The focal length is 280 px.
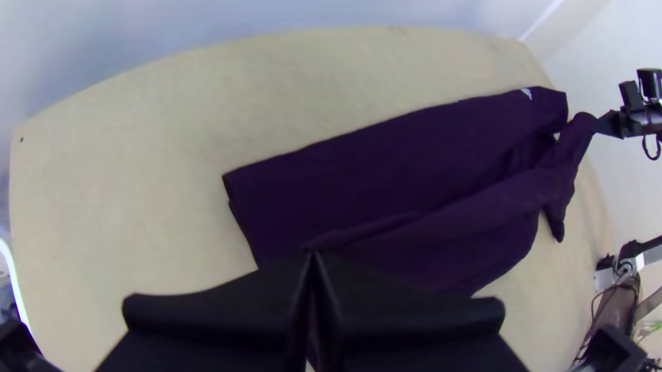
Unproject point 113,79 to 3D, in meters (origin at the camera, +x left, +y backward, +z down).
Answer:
(0.254, -0.230, -0.128)

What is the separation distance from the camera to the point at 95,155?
20.1cm

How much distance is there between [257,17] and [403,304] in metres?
0.433

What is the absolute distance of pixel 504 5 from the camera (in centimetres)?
55.9

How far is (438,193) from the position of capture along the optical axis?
28.9cm

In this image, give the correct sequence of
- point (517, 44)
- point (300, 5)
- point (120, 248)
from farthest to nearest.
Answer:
1. point (517, 44)
2. point (300, 5)
3. point (120, 248)

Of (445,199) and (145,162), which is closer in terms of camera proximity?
(145,162)

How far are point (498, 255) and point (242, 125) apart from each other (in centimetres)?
32.4

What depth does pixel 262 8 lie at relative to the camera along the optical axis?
342mm

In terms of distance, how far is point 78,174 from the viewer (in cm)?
19.0

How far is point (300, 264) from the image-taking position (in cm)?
8.1

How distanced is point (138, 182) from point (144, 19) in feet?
0.747

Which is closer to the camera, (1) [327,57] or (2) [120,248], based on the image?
(2) [120,248]

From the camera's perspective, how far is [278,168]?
0.829 ft

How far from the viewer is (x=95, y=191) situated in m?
0.193

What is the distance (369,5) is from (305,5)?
13.1 centimetres

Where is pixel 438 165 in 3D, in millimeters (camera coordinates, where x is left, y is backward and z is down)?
(-125, -300, -23)
